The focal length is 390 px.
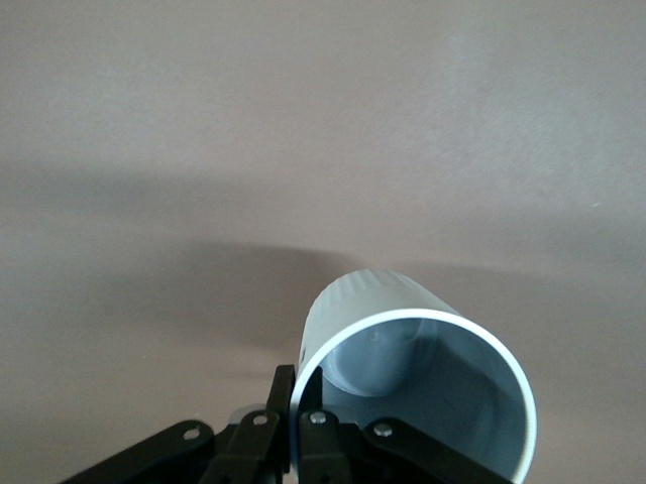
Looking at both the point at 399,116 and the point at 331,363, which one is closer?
the point at 331,363

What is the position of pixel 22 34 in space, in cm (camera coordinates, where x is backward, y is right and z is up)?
(-25.7, -20.0, 13.8)

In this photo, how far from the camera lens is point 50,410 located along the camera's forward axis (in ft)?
1.022

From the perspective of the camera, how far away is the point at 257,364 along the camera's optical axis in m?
0.304

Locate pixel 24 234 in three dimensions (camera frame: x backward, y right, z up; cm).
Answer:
(-28.3, -22.0, 0.7)

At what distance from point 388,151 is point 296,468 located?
0.209 m

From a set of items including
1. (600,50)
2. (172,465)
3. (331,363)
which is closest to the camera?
(172,465)

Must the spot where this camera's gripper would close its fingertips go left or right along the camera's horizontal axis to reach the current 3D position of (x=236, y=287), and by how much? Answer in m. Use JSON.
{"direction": "left", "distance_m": 0.056}

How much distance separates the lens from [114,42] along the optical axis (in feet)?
0.845

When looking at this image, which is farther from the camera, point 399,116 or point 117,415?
point 117,415

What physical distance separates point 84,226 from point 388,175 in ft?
0.730

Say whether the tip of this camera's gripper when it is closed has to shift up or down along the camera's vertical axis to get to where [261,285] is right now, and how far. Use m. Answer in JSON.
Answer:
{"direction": "up", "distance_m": 0.028}

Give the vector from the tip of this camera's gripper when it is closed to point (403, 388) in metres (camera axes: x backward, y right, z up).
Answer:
(-0.052, 0.054, -0.021)

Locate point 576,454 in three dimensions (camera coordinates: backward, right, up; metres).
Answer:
(-0.317, 0.206, -0.173)

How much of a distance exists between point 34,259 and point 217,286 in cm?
13.6

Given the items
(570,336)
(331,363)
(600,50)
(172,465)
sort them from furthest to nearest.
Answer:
(570,336)
(600,50)
(331,363)
(172,465)

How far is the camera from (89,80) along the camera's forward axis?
262mm

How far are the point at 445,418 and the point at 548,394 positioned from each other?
0.602 ft

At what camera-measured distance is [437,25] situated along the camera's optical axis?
0.257 m

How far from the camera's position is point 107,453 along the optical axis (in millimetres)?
316

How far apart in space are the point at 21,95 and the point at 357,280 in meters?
0.262

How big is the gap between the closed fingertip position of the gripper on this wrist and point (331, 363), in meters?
0.055

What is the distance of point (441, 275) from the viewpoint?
0.290m

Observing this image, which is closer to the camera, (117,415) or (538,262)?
(538,262)

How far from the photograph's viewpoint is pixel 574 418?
0.311 meters

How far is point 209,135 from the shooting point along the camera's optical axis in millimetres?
271

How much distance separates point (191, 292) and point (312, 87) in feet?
0.567
